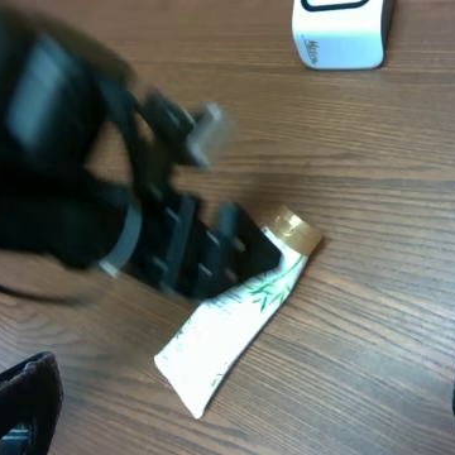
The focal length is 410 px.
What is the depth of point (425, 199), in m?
0.367
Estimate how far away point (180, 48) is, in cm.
56.1
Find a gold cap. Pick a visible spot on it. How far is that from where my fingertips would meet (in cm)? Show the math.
Where the fingertips would meet: at (254, 376), depth: about 9.5 cm
Gold cap: at (300, 234), depth: about 36.8 cm
Forward = object depth - fingertip depth = 36.8 - 9.5 = 27.3 cm
Right of the fingertips: about 4.0 cm
Down from the fingertips: about -2.7 cm
Straight-line distance = sqrt(forward^2 + right^2 + down^2) = sqrt(27.3^2 + 4.0^2 + (-2.7)^2) = 27.7 cm
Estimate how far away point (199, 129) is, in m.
0.283
